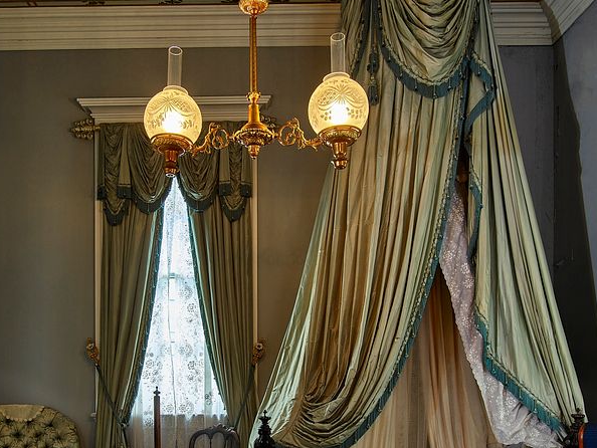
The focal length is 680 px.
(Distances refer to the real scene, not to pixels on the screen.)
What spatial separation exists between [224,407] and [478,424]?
68.4 inches

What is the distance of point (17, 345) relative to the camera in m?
4.81

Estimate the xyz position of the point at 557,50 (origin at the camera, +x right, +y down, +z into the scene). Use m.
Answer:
(1.85, -1.23, 5.14)

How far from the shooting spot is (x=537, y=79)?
518cm

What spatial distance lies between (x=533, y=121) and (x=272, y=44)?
1983 mm

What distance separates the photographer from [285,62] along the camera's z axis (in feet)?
16.9

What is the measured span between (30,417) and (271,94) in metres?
2.89

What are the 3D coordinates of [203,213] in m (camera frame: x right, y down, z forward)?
(-0.69, -0.07, 4.88)

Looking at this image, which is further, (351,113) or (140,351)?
(140,351)

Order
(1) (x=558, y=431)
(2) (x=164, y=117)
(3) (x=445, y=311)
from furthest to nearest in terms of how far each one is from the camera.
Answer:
(3) (x=445, y=311) → (1) (x=558, y=431) → (2) (x=164, y=117)

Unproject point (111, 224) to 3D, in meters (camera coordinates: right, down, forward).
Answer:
(-1.36, 0.00, 4.84)

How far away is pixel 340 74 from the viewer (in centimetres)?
279

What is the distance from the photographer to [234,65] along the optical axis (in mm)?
5153

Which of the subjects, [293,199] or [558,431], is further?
[293,199]

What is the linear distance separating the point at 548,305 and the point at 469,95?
1.34 m

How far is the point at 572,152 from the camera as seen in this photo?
4794 mm

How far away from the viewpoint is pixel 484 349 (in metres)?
3.97

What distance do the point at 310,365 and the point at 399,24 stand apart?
2.14 m

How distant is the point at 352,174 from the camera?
422 centimetres

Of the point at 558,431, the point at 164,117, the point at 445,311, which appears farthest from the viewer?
the point at 445,311

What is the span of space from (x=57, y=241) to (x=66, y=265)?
193 mm

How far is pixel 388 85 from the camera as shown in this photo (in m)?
4.29

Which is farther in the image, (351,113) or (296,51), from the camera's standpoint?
(296,51)
